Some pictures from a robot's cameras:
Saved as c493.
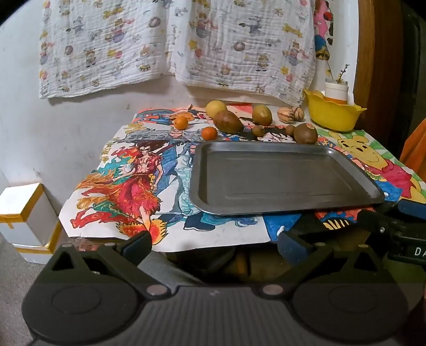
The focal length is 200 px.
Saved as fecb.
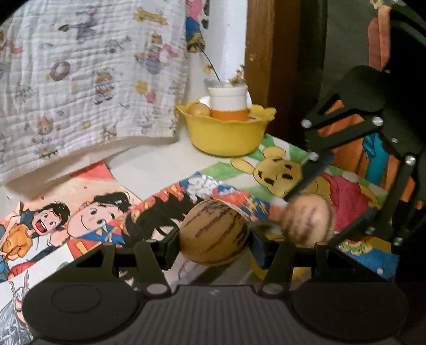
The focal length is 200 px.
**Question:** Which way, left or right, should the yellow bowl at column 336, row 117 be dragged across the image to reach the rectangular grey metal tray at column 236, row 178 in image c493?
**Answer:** Left.

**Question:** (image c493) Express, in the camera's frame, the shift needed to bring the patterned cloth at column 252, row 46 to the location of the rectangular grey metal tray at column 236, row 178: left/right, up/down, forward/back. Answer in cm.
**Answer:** 8.3 centimeters to the left; 41.7 centimeters down; 19.4 centimeters back.

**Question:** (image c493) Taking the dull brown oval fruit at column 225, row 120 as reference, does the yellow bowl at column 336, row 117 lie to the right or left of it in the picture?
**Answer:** Right.

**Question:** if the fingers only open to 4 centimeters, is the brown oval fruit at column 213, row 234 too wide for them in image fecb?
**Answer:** Yes.

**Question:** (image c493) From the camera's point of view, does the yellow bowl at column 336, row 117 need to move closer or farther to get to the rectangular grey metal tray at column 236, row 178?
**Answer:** Closer.

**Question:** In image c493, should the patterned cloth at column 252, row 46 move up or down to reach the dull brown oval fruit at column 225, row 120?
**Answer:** Down.

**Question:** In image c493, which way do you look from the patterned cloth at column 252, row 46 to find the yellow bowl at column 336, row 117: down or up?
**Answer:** Down.

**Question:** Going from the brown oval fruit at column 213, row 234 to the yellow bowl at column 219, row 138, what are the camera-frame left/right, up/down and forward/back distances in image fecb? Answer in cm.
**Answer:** 1.0 centimeters to the right; 12.6 centimeters up; 24.8 centimeters forward.

